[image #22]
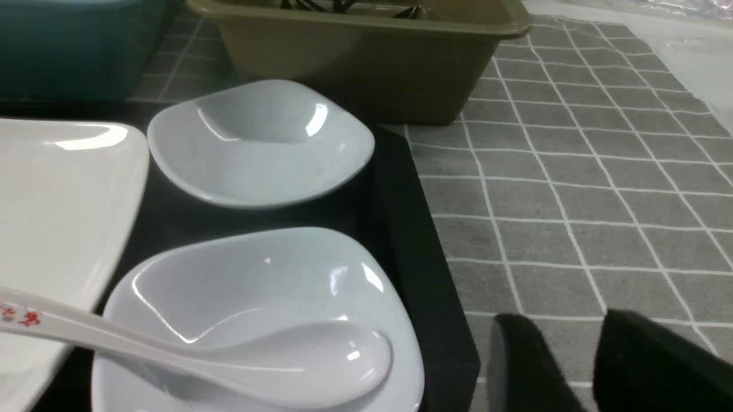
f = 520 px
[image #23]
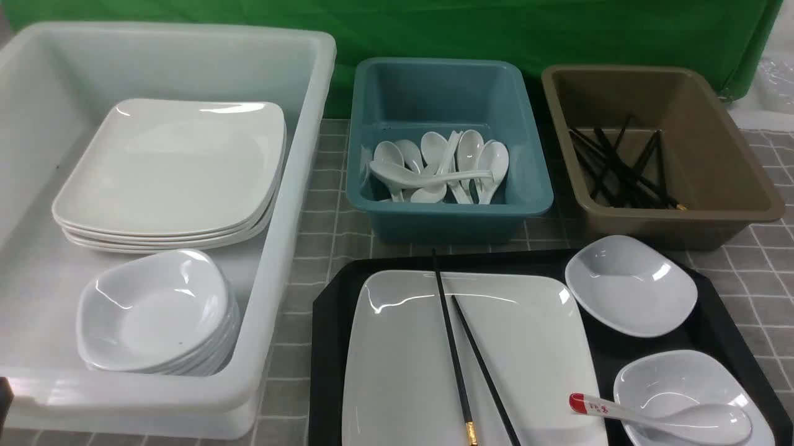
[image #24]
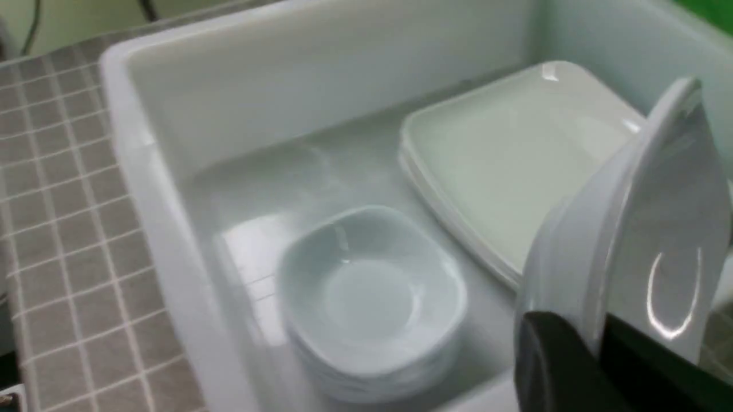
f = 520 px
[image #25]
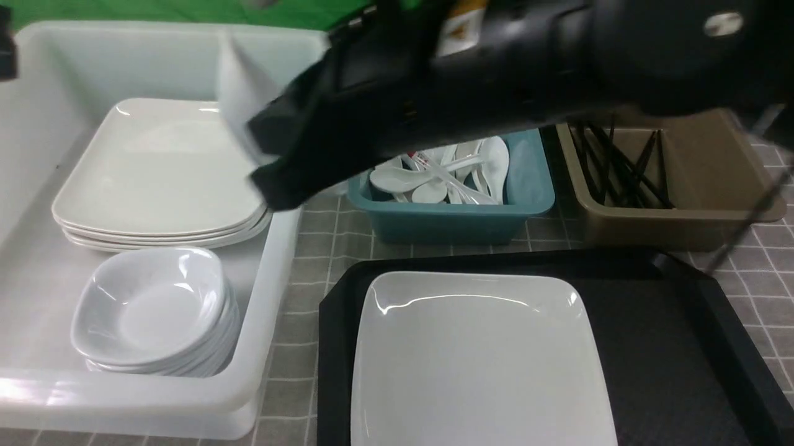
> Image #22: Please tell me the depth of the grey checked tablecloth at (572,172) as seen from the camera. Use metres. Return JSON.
{"value_m": 0.379}
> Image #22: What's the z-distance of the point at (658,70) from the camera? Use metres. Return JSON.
{"value_m": 0.519}
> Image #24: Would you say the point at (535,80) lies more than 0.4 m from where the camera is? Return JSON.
{"value": true}
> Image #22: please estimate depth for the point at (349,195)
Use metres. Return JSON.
{"value_m": 0.330}
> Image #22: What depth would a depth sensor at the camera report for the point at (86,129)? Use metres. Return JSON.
{"value_m": 0.321}
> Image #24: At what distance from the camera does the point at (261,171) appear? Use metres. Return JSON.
{"value_m": 0.557}
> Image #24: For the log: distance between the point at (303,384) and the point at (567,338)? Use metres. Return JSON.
{"value_m": 0.346}
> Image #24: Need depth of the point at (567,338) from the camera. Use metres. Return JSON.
{"value_m": 0.096}
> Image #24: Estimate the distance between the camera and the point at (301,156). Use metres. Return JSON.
{"value_m": 0.572}
